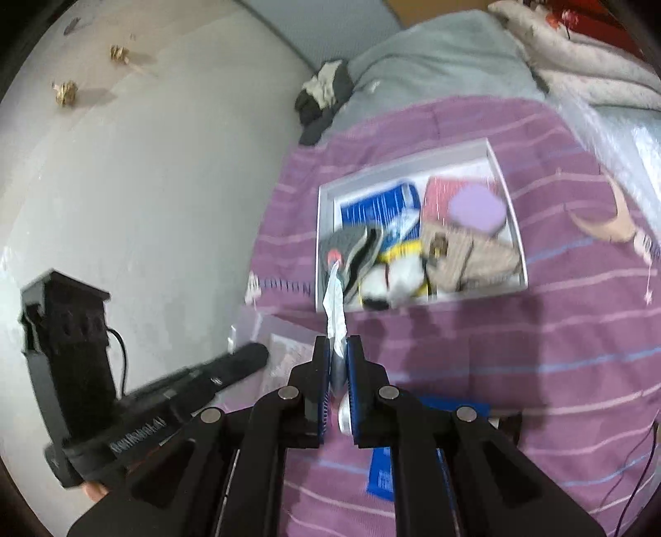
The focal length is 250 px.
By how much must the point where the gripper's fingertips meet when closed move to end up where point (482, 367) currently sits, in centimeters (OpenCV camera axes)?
(14.2, 5.2, 7.8)

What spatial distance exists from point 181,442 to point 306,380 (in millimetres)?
51

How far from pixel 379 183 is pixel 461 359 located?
0.275m

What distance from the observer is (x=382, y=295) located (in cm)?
27.4

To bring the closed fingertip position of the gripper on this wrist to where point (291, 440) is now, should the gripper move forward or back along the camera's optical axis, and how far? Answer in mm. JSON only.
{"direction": "back", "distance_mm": 64}

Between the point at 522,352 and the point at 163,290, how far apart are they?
0.585 meters

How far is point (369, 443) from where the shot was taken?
6.5 centimetres

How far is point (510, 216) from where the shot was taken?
0.227 metres

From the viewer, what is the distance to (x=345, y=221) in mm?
390

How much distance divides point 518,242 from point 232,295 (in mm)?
568

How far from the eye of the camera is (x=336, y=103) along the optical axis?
0.664m

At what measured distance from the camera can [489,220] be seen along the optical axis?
23.7cm

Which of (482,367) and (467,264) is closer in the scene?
(482,367)

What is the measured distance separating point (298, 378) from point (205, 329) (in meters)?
0.500

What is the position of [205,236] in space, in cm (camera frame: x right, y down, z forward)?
(-29.6, -9.2, 51.2)

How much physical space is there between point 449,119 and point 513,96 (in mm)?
218

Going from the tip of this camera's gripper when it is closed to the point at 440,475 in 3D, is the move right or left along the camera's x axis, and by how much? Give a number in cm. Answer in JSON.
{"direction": "right", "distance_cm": 2.3}

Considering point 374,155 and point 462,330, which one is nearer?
point 462,330

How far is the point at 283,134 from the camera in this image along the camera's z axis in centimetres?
70.9

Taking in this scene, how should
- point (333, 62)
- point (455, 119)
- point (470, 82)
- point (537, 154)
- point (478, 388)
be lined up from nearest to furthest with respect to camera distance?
point (478, 388) < point (537, 154) < point (455, 119) < point (470, 82) < point (333, 62)

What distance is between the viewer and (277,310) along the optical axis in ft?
1.213

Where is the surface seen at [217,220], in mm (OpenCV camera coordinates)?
(-278, -133, 538)

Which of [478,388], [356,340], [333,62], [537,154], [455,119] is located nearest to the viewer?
[356,340]

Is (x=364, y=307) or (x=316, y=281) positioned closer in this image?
(x=364, y=307)

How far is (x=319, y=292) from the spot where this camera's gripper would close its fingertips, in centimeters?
22.2

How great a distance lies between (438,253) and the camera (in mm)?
261

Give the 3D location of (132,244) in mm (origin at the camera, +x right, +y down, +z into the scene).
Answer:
(-398, -64, 372)
